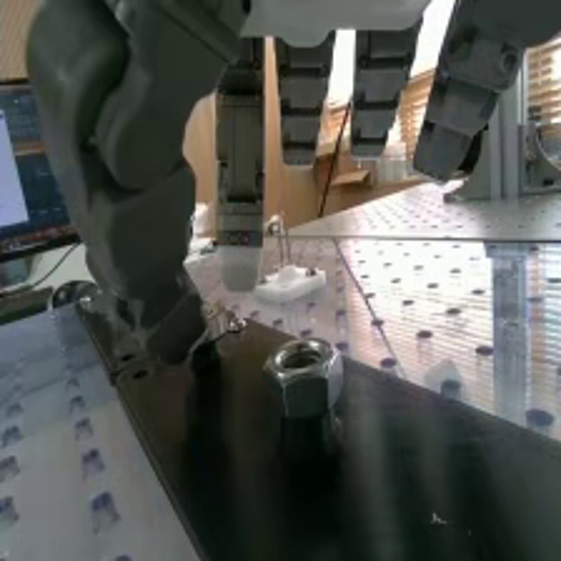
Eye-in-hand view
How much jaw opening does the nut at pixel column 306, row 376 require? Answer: 1.9 centimeters.
